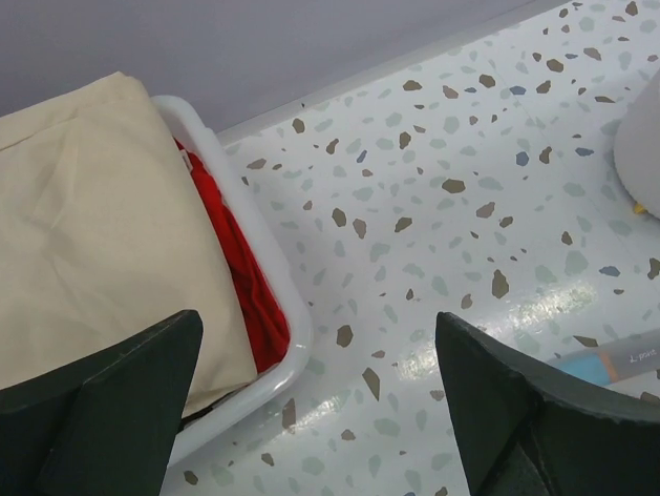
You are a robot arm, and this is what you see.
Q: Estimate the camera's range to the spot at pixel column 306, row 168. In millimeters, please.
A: roughly 419 millimeters
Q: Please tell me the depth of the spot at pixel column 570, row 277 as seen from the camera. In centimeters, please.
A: roughly 34.0 centimeters
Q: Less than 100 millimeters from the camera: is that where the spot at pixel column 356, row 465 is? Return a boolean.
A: false
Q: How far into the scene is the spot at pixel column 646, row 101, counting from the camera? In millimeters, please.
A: roughly 299 millimeters
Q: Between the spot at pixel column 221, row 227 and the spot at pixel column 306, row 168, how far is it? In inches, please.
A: roughly 5.9 inches
